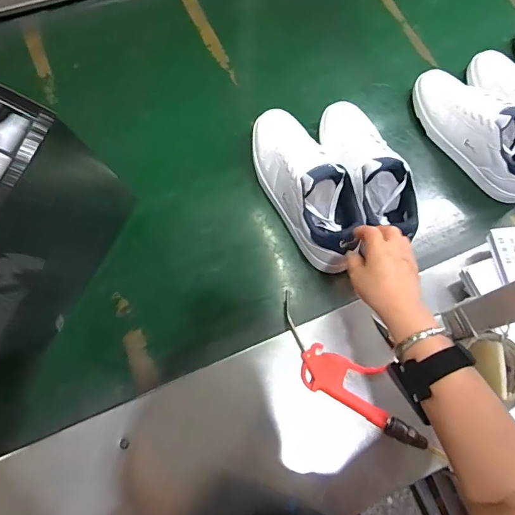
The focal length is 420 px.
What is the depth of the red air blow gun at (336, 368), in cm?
55.7
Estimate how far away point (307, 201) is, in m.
0.572
